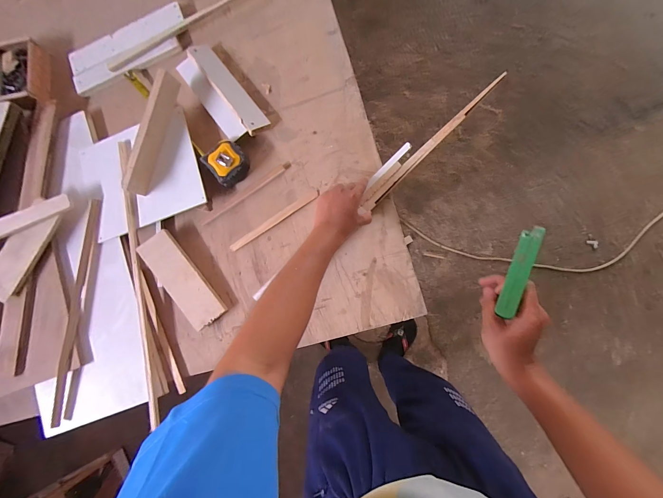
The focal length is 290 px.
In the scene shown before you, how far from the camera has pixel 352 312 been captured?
56.5cm

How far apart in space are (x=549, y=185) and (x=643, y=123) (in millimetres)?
415

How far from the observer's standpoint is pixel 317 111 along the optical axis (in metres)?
0.616

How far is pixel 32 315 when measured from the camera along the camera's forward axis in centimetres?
62.6

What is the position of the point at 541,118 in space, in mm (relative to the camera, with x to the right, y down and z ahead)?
(883, -547, 1212)

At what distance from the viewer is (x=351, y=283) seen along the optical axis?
1.872 ft

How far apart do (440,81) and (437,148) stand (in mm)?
391

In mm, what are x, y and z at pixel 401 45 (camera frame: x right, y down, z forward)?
(329, -959, 1363)

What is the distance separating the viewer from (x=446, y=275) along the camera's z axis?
4.103ft

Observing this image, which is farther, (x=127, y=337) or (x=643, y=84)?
(x=643, y=84)

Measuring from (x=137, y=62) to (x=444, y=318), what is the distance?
1326 millimetres

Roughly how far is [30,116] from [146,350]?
0.615 meters

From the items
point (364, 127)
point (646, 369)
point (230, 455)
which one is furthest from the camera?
point (646, 369)

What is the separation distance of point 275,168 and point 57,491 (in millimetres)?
1675

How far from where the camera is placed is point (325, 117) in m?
0.611

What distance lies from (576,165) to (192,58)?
1424 mm

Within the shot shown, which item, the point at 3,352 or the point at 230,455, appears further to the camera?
the point at 3,352

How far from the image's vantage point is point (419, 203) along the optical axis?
1274 mm

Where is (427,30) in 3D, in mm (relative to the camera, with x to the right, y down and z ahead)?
(445, -1014, 1342)

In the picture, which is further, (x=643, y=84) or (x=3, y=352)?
(x=643, y=84)

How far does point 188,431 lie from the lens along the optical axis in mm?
241

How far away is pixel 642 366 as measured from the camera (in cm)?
111.5

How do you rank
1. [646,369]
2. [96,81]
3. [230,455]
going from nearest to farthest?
[230,455], [96,81], [646,369]
